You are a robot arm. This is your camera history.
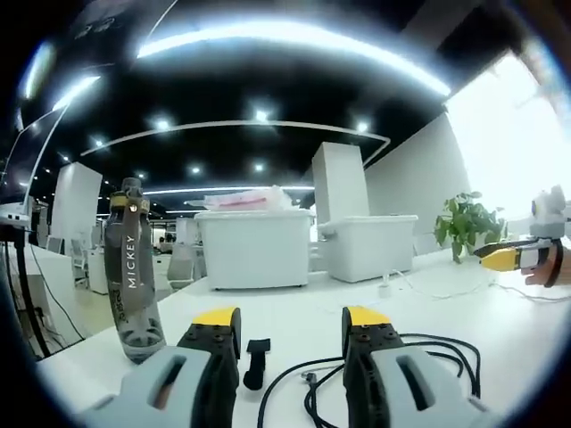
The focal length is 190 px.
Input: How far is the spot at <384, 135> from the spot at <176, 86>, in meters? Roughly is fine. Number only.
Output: 3.6
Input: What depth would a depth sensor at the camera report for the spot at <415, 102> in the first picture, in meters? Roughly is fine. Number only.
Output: 2.1
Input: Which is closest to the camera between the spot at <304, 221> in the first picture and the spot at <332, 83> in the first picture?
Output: spot at <304, 221> in the first picture
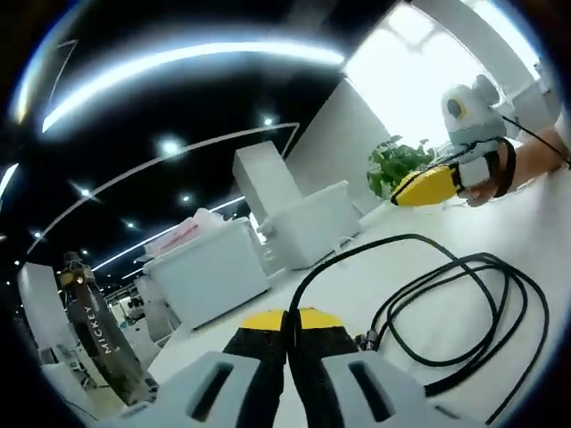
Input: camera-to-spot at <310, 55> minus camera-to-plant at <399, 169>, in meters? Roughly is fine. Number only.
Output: 0.9
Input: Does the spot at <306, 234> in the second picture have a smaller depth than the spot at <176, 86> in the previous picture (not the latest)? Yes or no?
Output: yes
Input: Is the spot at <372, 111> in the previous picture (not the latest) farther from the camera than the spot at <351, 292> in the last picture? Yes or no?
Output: yes
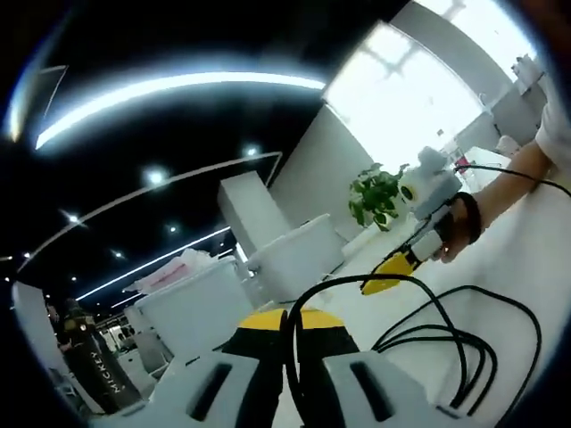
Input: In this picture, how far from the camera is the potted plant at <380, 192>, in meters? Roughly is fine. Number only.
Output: 0.8
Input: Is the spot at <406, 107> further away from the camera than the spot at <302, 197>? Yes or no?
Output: no
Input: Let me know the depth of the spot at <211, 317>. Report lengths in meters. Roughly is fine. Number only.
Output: 0.5
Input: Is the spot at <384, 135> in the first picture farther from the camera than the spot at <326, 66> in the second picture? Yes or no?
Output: yes
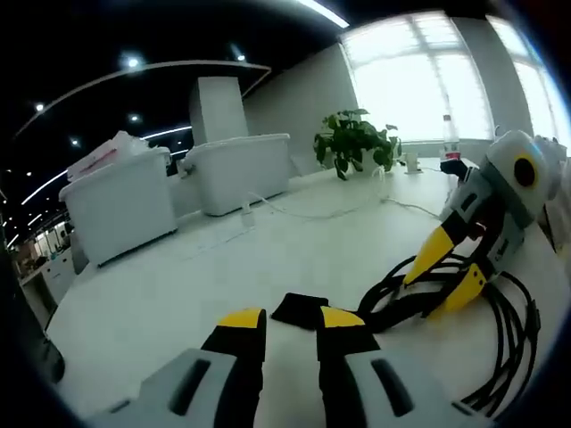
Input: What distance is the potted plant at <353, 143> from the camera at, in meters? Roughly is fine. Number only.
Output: 0.7
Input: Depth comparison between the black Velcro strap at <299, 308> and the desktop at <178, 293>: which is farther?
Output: desktop
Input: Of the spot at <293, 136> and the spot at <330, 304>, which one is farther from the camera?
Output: spot at <293, 136>
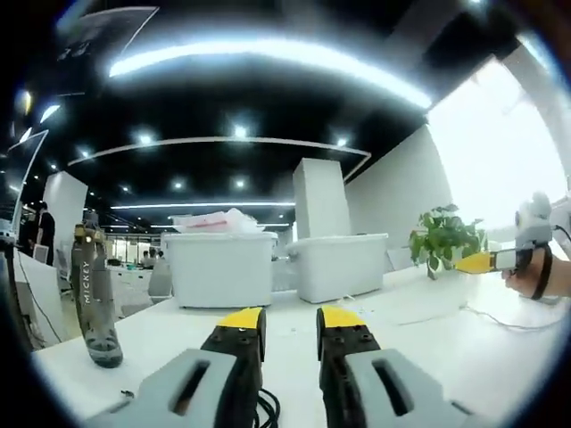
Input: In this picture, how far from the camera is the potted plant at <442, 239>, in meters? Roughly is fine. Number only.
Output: 0.6
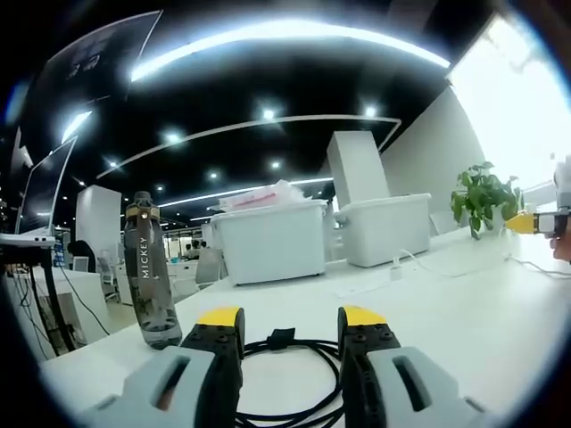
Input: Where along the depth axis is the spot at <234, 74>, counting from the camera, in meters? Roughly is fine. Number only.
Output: 1.8
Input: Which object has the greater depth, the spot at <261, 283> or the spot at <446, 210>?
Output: spot at <446, 210>
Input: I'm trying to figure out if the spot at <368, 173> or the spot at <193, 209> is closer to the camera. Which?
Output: spot at <368, 173>
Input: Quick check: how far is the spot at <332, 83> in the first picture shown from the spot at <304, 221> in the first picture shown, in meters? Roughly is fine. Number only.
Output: 2.3
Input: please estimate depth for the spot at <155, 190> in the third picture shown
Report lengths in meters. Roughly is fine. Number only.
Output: 2.6
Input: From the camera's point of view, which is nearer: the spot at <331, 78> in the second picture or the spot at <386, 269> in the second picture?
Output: spot at <386, 269> in the second picture
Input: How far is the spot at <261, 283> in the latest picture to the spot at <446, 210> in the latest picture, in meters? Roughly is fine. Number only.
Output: 3.0
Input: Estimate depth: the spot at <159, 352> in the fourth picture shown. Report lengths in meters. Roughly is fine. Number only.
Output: 0.1
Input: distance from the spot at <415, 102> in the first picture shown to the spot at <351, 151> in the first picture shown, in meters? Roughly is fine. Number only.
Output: 1.5
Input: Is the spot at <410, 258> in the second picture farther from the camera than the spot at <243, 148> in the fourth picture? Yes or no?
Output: no
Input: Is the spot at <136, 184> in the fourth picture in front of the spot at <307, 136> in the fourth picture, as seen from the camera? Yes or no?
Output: yes
